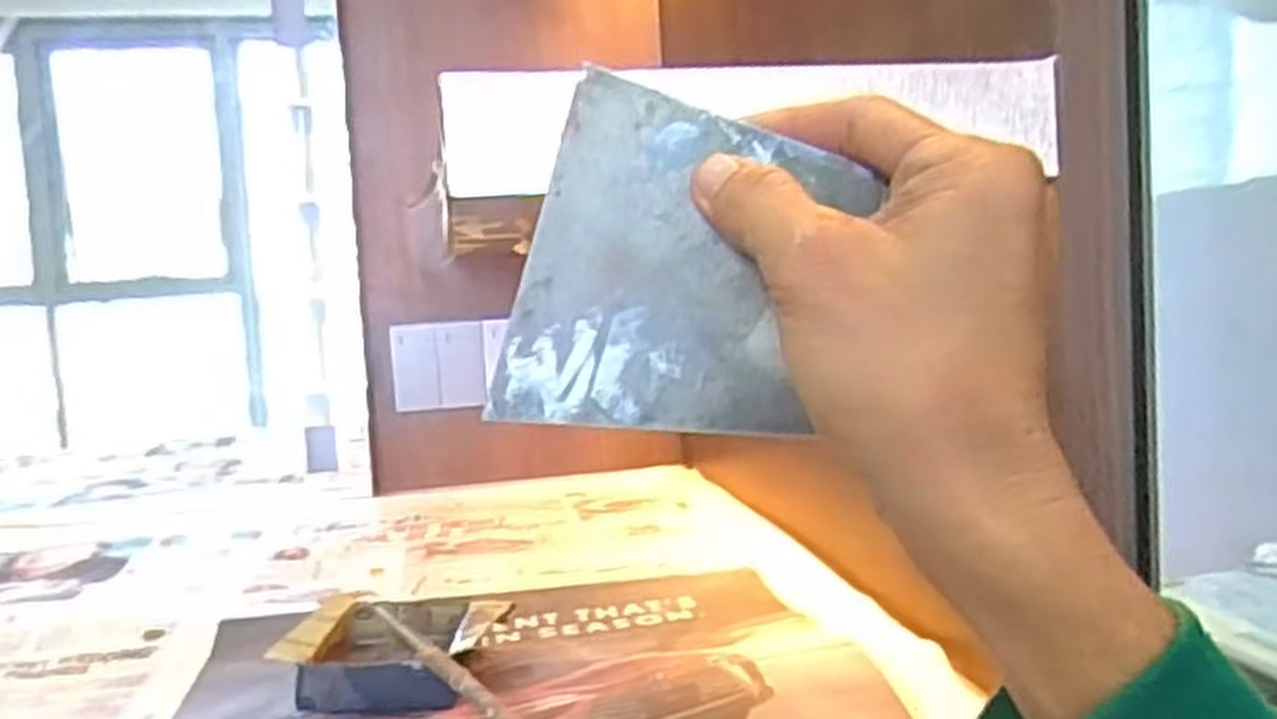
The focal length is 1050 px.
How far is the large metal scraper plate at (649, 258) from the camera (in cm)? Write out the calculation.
Edges: (606, 69), (503, 422)
Actual span ≈ 10.5 cm
Span in pixels = √((606 − 503)² + (422 − 69)²) = 368 px
Distance = focal length × actual span / span in pixels = 1050 × 10.5 / 368 = 30.0 cm
